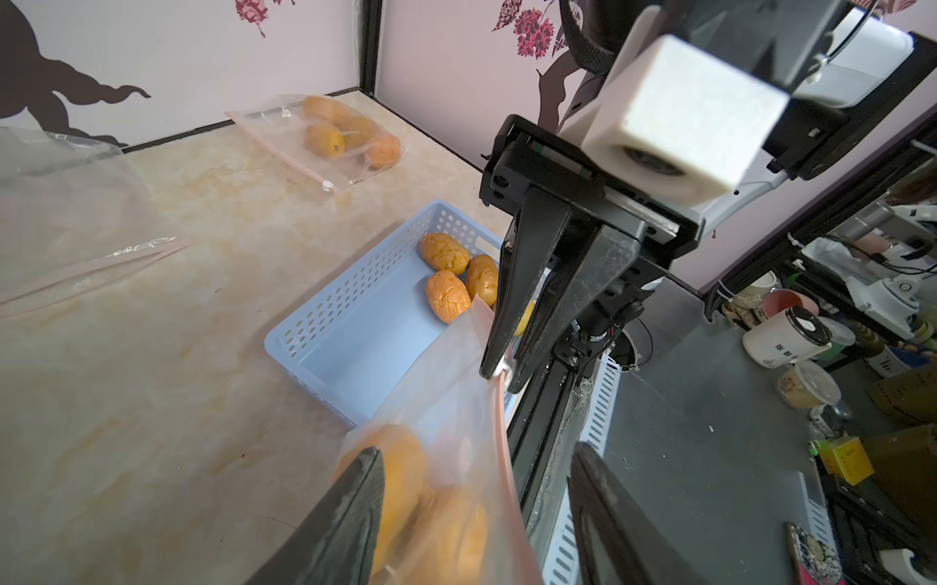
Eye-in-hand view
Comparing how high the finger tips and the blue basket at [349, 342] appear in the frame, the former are lower.
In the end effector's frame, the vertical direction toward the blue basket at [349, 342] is down.
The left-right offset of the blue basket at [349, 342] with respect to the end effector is 16cm left.
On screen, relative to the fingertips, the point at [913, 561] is lower.
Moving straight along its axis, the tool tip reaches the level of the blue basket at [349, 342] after 29cm.
